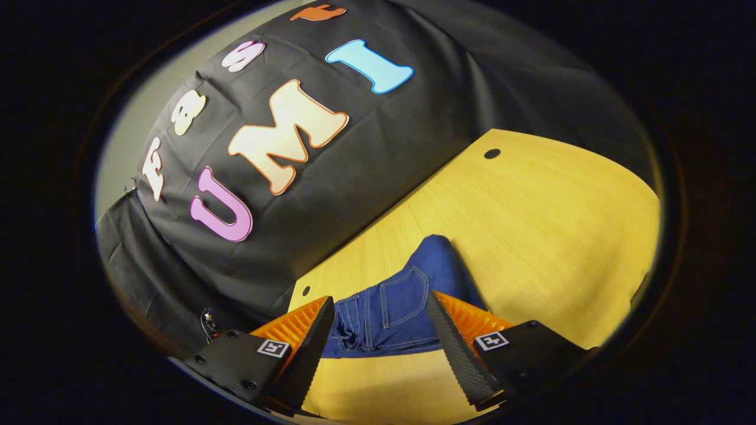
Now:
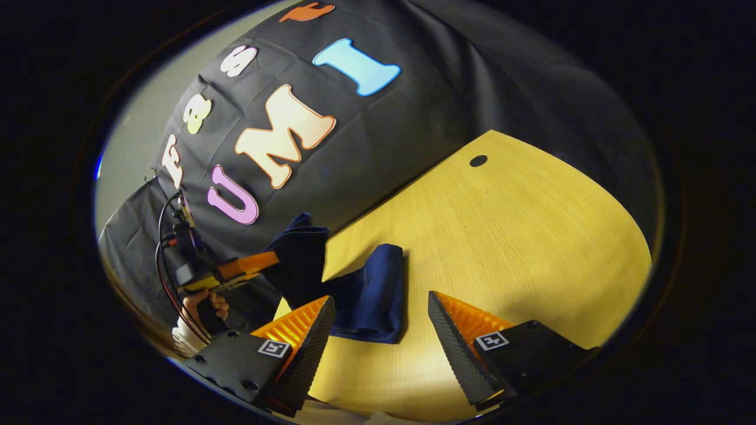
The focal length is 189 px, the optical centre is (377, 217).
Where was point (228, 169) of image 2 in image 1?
[219, 173]
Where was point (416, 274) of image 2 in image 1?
[477, 260]
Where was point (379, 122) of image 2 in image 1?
[394, 120]
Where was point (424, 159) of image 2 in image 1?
[437, 157]
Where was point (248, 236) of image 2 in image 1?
[237, 256]
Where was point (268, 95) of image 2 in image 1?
[273, 91]
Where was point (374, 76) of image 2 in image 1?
[388, 75]
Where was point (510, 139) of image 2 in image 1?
[516, 134]
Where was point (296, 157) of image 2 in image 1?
[302, 156]
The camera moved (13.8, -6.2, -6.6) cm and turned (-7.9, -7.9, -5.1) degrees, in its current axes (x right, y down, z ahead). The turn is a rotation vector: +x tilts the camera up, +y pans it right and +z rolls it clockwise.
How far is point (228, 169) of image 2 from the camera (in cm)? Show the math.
Same point in image 1: (219, 173)
Lens distortion: too large to triangulate
Depth by eye ≈ 57.6 cm
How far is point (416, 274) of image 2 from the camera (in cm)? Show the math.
Same point in image 1: (477, 260)
Lens distortion: too large to triangulate
Depth by eye ≈ 35.0 cm
